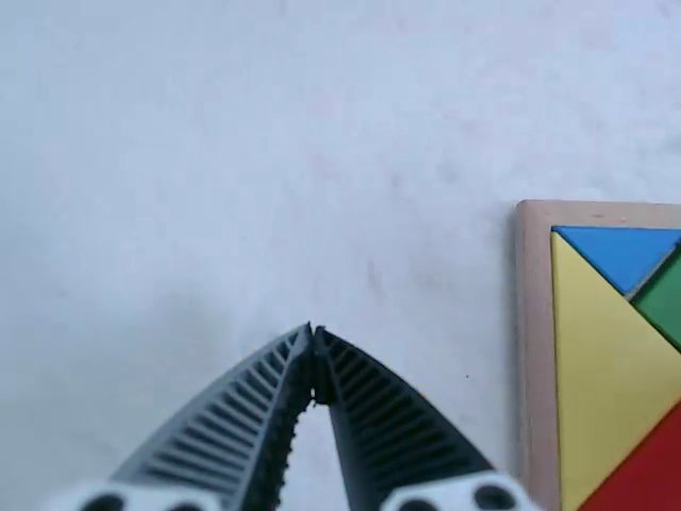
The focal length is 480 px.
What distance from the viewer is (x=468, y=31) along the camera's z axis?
19.1cm

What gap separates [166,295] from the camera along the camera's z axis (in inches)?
6.85

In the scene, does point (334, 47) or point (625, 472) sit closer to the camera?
point (625, 472)

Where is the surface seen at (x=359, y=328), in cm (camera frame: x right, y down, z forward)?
(0.7, 2.5, 17.0)

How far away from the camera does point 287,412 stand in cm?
10.0

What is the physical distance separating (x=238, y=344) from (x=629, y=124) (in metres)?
0.167

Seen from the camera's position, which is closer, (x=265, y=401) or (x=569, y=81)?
(x=265, y=401)

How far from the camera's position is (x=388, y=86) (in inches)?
7.39

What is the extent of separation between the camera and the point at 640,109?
0.603ft

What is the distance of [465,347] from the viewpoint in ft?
0.553

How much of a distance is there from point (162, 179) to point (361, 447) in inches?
5.29

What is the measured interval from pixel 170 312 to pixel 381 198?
87mm

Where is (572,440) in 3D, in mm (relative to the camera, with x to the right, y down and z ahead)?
(75, 59, 156)

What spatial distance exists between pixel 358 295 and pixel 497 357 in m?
0.053

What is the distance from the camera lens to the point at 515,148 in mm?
182

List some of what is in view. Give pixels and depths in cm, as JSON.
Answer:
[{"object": "wooden tray", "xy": [534, 352], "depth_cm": 16.1}]

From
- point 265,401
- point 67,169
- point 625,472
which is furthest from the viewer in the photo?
point 67,169

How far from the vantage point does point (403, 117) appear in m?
0.185
